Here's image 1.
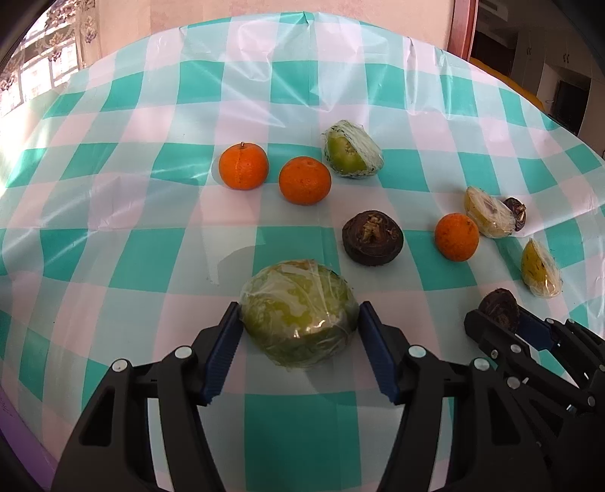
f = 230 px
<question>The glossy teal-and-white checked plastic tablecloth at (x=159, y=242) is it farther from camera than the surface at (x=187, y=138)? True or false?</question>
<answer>false</answer>
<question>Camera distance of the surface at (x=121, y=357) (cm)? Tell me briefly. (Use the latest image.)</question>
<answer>The depth of the surface at (x=121, y=357) is 9.9 cm.</answer>
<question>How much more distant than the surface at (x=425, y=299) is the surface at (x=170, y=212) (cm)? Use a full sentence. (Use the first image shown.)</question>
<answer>Relative to the surface at (x=425, y=299), the surface at (x=170, y=212) is further back by 3.8 cm.</answer>
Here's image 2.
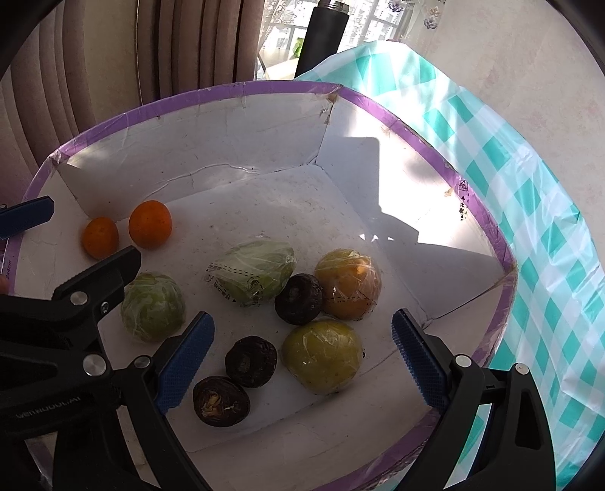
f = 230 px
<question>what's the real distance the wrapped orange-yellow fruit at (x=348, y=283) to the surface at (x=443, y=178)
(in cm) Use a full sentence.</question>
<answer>The 3D distance between the wrapped orange-yellow fruit at (x=348, y=283) and the surface at (x=443, y=178) comes to 12.1 cm.</answer>
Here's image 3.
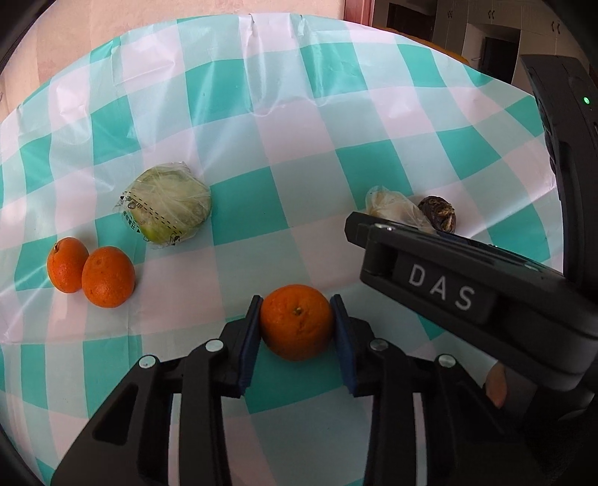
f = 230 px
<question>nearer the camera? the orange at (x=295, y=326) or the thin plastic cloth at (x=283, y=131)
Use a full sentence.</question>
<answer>In the depth comparison of the orange at (x=295, y=326) and the thin plastic cloth at (x=283, y=131), the closer one is the orange.</answer>
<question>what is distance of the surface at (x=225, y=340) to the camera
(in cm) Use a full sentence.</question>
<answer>Looking through the camera, the surface at (x=225, y=340) is about 8.1 cm away.</answer>
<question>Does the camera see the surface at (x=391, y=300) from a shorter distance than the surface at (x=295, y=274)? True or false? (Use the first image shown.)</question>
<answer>false</answer>
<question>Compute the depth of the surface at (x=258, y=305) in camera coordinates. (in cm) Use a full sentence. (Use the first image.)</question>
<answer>The distance between the camera and the surface at (x=258, y=305) comes out to 10.0 cm.</answer>
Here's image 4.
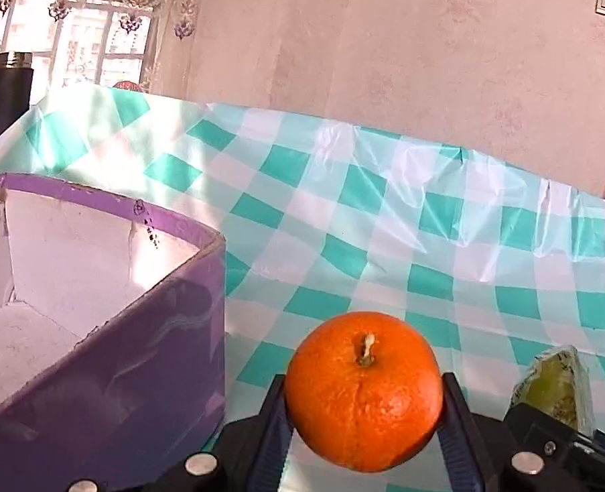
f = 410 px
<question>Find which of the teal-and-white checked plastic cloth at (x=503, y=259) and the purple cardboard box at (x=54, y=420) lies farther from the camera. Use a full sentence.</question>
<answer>Measured from the camera, the farther of the teal-and-white checked plastic cloth at (x=503, y=259) and the purple cardboard box at (x=54, y=420) is the teal-and-white checked plastic cloth.</answer>
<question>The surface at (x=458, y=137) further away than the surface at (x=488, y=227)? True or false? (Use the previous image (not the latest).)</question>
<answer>true</answer>
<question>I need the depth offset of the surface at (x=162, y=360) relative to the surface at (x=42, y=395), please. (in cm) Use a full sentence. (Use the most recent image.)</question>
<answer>Behind the surface at (x=42, y=395), at a greater camera distance, sits the surface at (x=162, y=360), by 6.4 cm.</answer>
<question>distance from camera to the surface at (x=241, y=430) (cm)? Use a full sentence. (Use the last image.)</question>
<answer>The surface at (x=241, y=430) has a depth from the camera of 8.8 cm.</answer>
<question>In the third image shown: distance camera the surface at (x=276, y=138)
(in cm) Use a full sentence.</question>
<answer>From the lens, the surface at (x=276, y=138) is about 18.2 cm away.</answer>
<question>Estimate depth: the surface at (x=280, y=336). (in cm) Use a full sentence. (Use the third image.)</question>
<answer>Seen from the camera, the surface at (x=280, y=336) lies at a depth of 9.5 cm.</answer>
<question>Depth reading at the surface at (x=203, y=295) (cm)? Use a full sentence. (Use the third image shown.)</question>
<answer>The image puts the surface at (x=203, y=295) at a depth of 13.2 cm.</answer>
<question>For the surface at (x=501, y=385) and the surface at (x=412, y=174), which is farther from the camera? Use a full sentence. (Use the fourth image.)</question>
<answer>In terms of distance to the camera, between the surface at (x=501, y=385) and the surface at (x=412, y=174) the larger belongs to the surface at (x=412, y=174).</answer>
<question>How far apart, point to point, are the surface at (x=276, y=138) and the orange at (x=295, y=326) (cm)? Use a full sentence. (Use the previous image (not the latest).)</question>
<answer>Going straight from the surface at (x=276, y=138) to the orange at (x=295, y=326) covers 15.5 cm.</answer>
